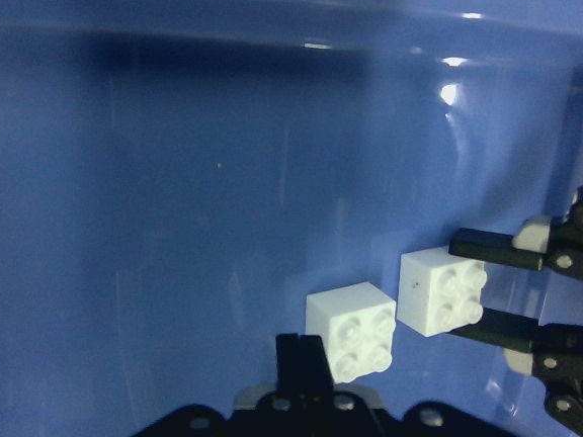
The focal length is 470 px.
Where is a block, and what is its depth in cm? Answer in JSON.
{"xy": [352, 318], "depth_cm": 19.1}
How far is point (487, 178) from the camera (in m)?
0.227
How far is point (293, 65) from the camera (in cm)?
16.5
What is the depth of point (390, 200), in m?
0.206
